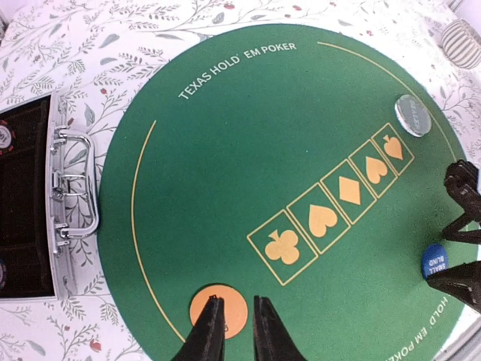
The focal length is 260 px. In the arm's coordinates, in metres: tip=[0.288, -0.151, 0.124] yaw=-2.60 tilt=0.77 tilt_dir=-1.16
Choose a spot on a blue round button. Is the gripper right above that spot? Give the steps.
Blue round button: pixel (434, 257)
Going straight down, the gripper lands at: (222, 281)
Error right in the image ≈ 0.243 m
Error up in the image ≈ 0.003 m
Image right, in the arm's axes = (cos(yaw), sin(yaw)) = (cos(-2.60), sin(-2.60)) = (-0.857, -0.516)
Image up, in the arm's axes = (-sin(yaw), cos(yaw)) = (0.516, -0.857)
Move = error right × image right + error up × image up = 0.243 × (-0.857, -0.516) + 0.003 × (0.516, -0.857) = (-0.207, -0.128) m
Goal = tip + move = (0.288, -0.151) + (-0.207, -0.128) = (0.081, -0.279) m
Distance to move = √((-0.207)² + (-0.128)²) = 0.243 m
Lined up (within 0.02 m)? 0.243 ≥ 0.02, so no
